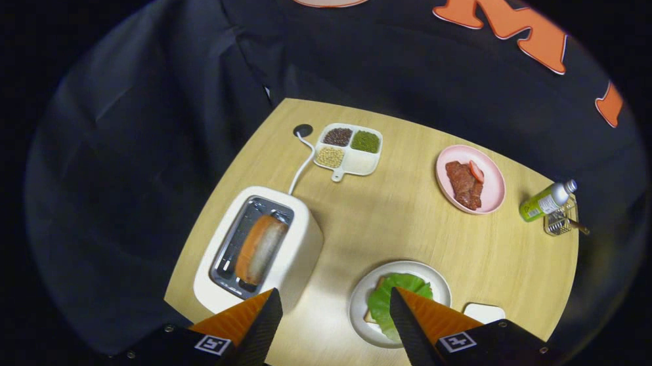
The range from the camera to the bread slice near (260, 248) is 24.1 centimeters.
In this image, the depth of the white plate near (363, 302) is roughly 33.0 centimeters.
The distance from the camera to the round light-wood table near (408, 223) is 41.8 centimeters.
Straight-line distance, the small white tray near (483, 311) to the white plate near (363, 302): 26.9 centimeters.
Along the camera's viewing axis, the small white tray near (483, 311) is 27.3 centimeters out.
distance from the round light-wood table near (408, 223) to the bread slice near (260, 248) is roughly 30.9 centimeters
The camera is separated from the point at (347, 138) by 54.6 centimeters.
